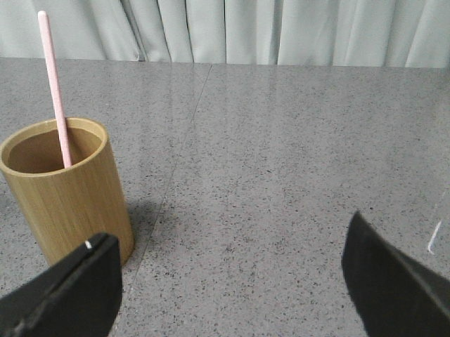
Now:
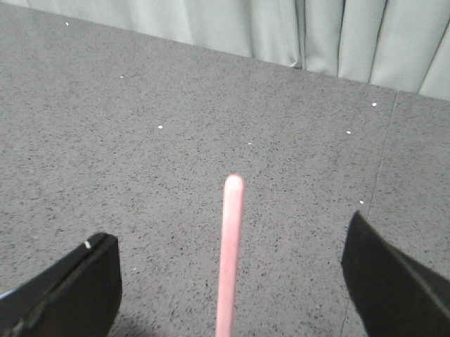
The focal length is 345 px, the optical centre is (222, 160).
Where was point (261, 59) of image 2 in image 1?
[113, 59]
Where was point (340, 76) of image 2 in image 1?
[173, 61]
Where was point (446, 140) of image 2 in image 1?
[242, 81]
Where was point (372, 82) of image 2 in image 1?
[195, 61]
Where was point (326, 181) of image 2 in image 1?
[163, 113]
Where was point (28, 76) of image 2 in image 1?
out of view
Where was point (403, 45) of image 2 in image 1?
[204, 30]
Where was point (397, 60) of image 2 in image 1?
[204, 40]
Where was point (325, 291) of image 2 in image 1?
[162, 162]
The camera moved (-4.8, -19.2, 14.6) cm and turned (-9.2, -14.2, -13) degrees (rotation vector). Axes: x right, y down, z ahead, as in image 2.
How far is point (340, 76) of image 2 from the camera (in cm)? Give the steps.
Match in image 1: (173, 61)
Lens distortion: small
Corrected for the turn = (173, 61) rotated by (9.2, 14.2, 13) degrees = (290, -2)
Disparity in y = -2 − 76 = -78 px
Pixels from centre = -2 − 160 = -162 px
Depth = (focal length × move down − pixels from centre × move ahead) / disparity = (345 × (-19.2) − (-162) × 14.6) / (-78) = (-6624 − (-2365.2)) / (-78) = -4258.8 / (-78) = 54.6 cm
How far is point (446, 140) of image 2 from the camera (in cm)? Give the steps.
Match in image 1: (242, 81)
Lens distortion: small
Corrected for the turn = (242, 81) rotated by (9.2, 14.2, 13) degrees = (360, 32)
Disparity in y = 32 − 140 = -108 px
Pixels from centre = 32 − 160 = -128 px
Depth = (focal length × move down − pixels from centre × move ahead) / disparity = (345 × (-19.2) − (-128) × 14.6) / (-108) = (-6624 − (-1868.8)) / (-108) = -4755.2 / (-108) = 44.0 cm
